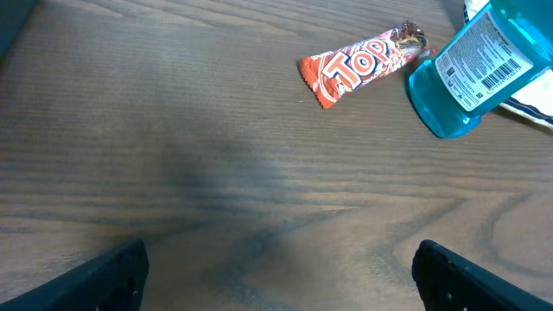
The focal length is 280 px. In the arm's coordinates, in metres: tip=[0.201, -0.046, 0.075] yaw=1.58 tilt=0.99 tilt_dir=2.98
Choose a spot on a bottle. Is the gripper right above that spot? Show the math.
Bottle: at (496, 56)
Where the gripper would land: (238, 279)
Error right in the image ≈ 0.167 m
Error up in the image ≈ 0.150 m
Image right, in the arm's axes = (cos(yaw), sin(yaw)) = (cos(1.58), sin(1.58)) = (-0.009, 1.000)
Image up, in the arm's axes = (-sin(yaw), cos(yaw)) = (-1.000, -0.009)
Move = error right × image right + error up × image up = 0.167 × (-0.009, 1.000) + 0.150 × (-1.000, -0.009) = (-0.152, 0.166) m
Goal = tip + move = (0.201, -0.046) + (-0.152, 0.166) = (0.049, 0.120) m
Distance to move = √((-0.152)² + 0.166²) = 0.225 m
Lined up (within 0.02 m)? 0.225 ≥ 0.02, so no
